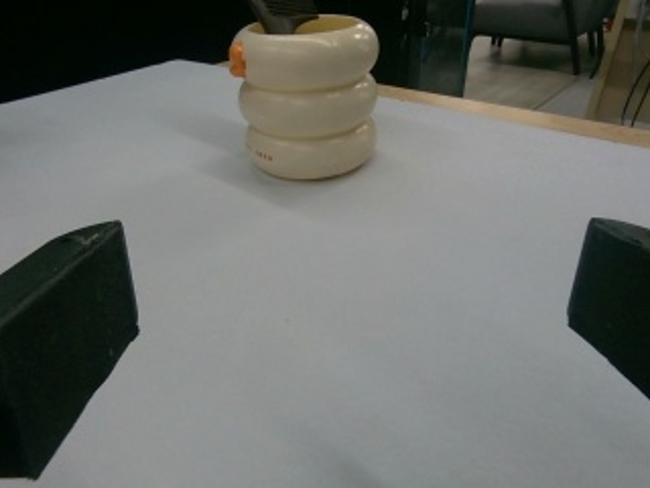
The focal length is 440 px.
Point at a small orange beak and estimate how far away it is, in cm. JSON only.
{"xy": [236, 51], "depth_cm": 28.9}
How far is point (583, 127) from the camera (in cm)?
43.3
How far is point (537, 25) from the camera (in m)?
2.796
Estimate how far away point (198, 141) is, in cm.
40.7
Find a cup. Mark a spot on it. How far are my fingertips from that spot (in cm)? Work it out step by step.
Where the fingertips would meet: pixel (354, 278), depth: about 11.2 cm
Cup: pixel (307, 88), depth: about 28.4 cm
Ahead = object depth - fingertip depth = 28.4 - 11.2 = 17.2 cm
Right of the fingertips: about -1.6 cm
Down from the fingertips: about -10.9 cm
Distance = sqrt(ahead^2 + right^2 + down^2) = sqrt(17.2^2 + (-1.6)^2 + (-10.9)^2) = 20.4 cm
